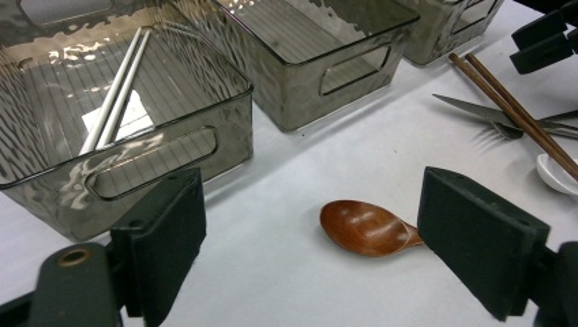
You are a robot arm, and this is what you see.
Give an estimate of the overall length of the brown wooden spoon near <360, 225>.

74 millimetres.

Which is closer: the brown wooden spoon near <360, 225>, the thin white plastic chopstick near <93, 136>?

The brown wooden spoon.

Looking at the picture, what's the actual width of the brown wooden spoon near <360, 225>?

36 millimetres.

